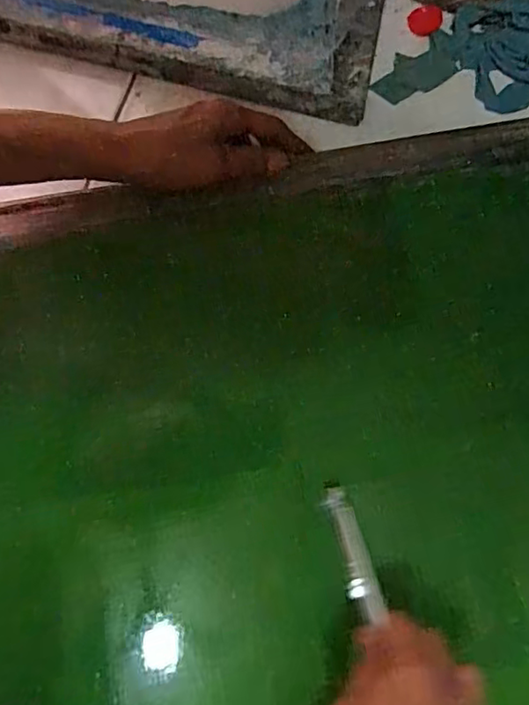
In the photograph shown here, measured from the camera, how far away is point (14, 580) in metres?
0.431

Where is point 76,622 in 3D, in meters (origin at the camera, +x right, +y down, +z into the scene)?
(-0.119, 0.164, 0.432)

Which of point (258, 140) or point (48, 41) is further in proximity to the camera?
point (48, 41)

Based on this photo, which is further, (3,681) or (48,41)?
(48,41)

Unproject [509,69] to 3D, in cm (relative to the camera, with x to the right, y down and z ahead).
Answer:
(22.5, -26.5, 49.2)

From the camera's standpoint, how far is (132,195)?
44.9 centimetres

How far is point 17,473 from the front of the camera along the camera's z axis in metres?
0.448

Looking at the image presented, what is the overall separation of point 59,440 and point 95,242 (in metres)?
0.147

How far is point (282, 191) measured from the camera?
458 mm

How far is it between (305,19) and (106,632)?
1.531 feet

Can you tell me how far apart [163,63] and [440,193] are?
0.854ft

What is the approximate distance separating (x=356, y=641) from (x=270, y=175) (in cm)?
32.0

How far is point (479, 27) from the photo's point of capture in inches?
19.34

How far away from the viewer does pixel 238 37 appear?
469mm

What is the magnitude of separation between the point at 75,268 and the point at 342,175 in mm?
220

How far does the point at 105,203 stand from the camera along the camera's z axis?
45.1cm

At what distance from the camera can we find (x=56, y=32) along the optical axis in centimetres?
48.7

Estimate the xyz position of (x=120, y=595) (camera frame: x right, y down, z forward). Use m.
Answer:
(-0.094, 0.152, 0.440)

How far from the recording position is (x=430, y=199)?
45.3cm

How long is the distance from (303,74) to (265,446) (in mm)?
305
